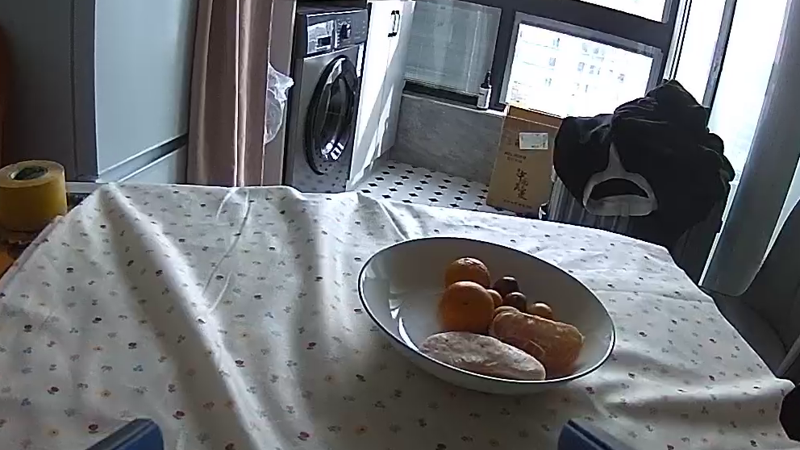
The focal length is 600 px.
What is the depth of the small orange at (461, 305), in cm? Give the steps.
Physical span ~ 4.3 cm
Edge pixels: (439, 304), (494, 308)
Apparent span = sqrt((494 - 439)**2 + (308 - 304)**2) = 55 px
Distance from the camera = focal length * physical span / apparent span = 600 * 4.3 / 55 = 46.9 cm
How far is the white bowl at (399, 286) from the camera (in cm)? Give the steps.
Physical span ~ 20.3 cm
Edge pixels: (358, 283), (610, 351)
Apparent span = sqrt((610 - 358)**2 + (351 - 283)**2) = 261 px
Distance from the camera = focal length * physical span / apparent span = 600 * 20.3 / 261 = 46.7 cm
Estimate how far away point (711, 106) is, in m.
1.80
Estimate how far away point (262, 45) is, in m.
1.39
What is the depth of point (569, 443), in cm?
12.6
